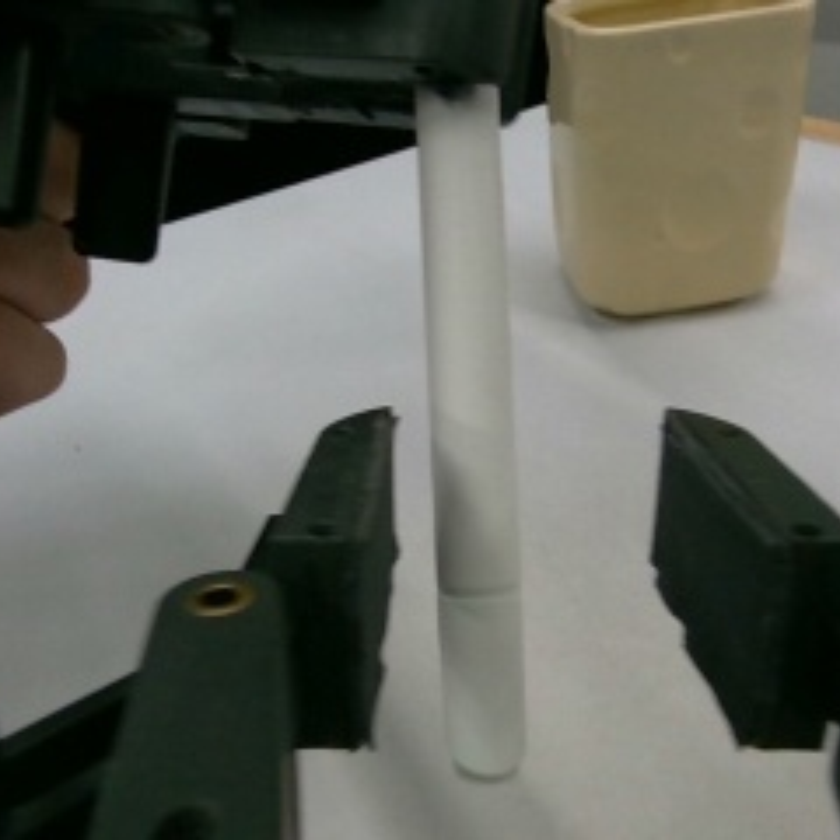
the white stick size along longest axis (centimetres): 9.8
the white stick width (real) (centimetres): 1.2
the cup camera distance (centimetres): 24.4
